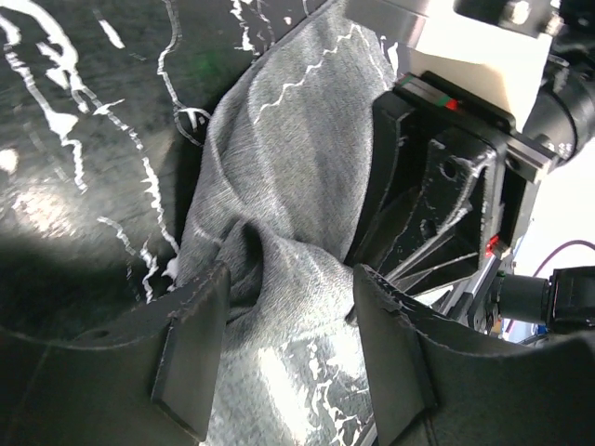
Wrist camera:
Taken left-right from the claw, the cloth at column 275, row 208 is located 1 cm left.
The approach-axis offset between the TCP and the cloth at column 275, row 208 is 5 cm.
